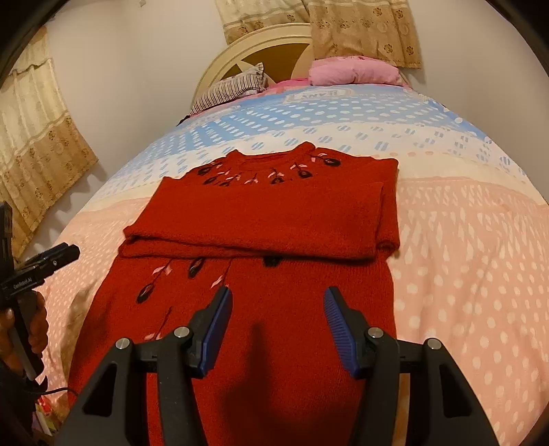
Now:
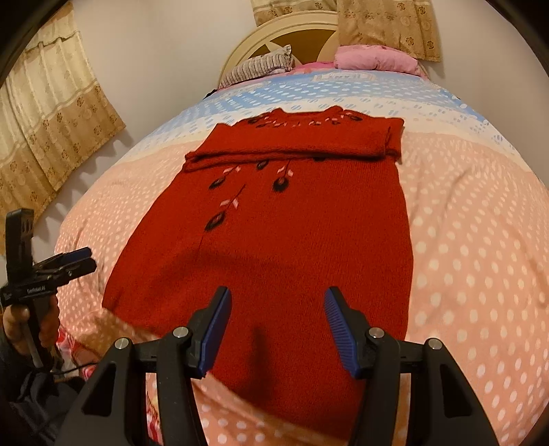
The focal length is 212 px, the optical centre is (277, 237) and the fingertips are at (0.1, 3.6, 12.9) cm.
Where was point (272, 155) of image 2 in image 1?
[209, 250]
